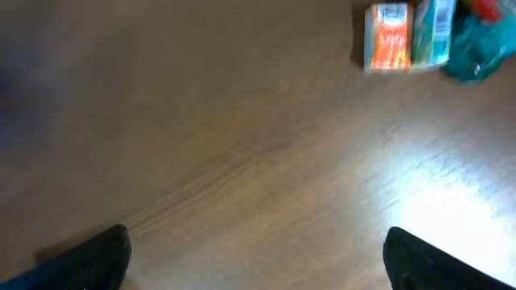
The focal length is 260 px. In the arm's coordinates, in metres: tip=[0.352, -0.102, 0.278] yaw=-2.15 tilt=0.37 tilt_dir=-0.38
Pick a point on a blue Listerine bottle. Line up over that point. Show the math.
Blue Listerine bottle: at (484, 31)
Where the gripper would land: (271, 154)
Gap right in the image: about 0.256 m
Gap up in the image: about 0.157 m
Image right, in the arm's axes = (cos(yaw), sin(yaw)) = (cos(-2.15), sin(-2.15)) = (-0.547, -0.837)
Image up, in the arm's axes = (-sin(yaw), cos(yaw)) = (0.837, -0.547)
Move = gap right * image right + gap up * image up = 0.256 * (-0.547, -0.837) + 0.157 * (0.837, -0.547) = (-0.009, -0.300) m
Target = tip + move = (0.352, -0.102) + (-0.009, -0.300) = (0.343, -0.402) m
Length of the move = sqrt((-0.009)^2 + (-0.300)^2) = 0.300 m
Already lined up (within 0.02 m)? 0.300 >= 0.02, so no
